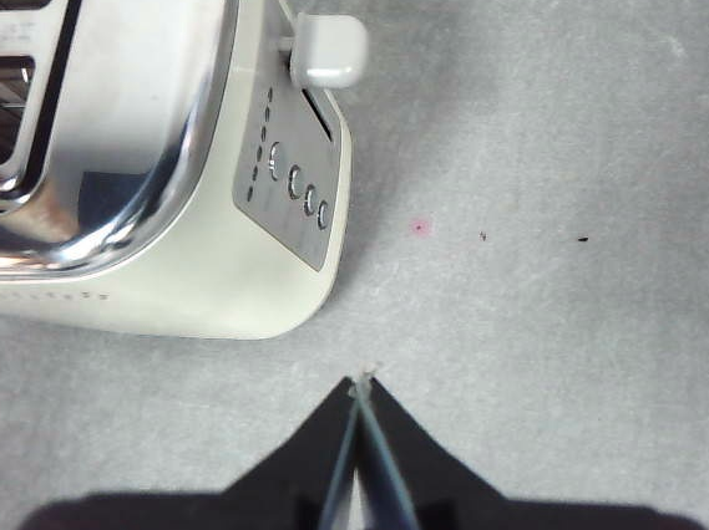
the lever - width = 2.9 cm
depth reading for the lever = 21.1 cm
